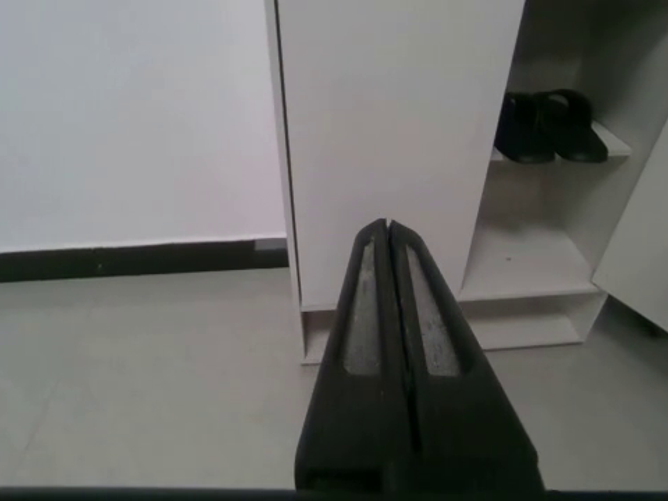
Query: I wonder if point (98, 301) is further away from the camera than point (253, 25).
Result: yep
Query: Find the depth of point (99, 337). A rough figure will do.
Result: 798 millimetres from the camera.
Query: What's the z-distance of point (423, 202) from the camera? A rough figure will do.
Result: 557 millimetres or so.
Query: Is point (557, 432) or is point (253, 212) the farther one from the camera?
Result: Point (253, 212) is deeper.
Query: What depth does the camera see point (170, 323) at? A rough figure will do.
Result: Roughly 814 millimetres.
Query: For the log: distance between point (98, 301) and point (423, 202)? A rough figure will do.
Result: My estimate is 641 millimetres.
